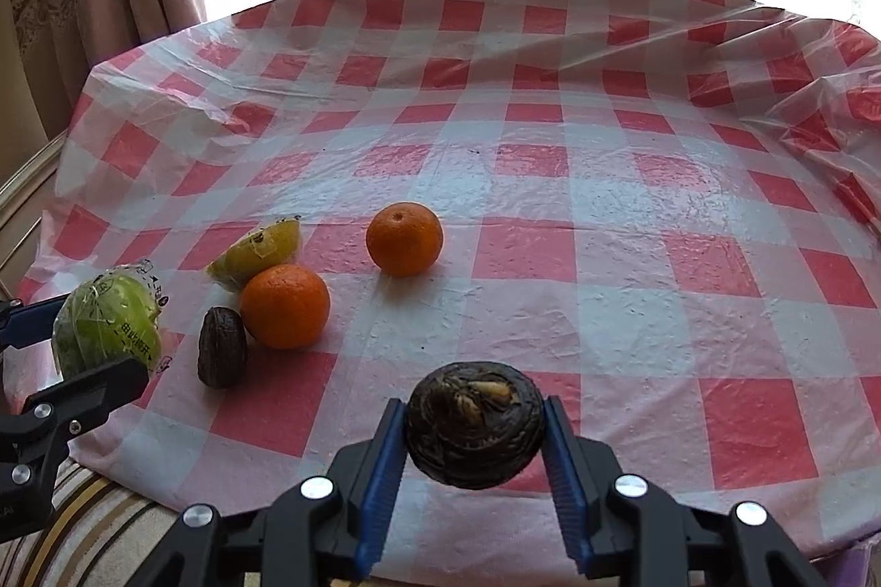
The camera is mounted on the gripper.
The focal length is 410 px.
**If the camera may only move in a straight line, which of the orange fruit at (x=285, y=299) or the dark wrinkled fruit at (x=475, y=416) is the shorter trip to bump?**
the dark wrinkled fruit

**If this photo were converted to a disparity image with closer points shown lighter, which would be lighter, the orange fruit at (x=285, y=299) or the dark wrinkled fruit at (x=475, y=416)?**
the dark wrinkled fruit

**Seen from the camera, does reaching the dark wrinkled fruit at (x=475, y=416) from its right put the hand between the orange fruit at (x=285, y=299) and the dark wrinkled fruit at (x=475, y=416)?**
no

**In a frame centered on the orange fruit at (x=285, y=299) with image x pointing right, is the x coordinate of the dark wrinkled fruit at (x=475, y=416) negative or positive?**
positive

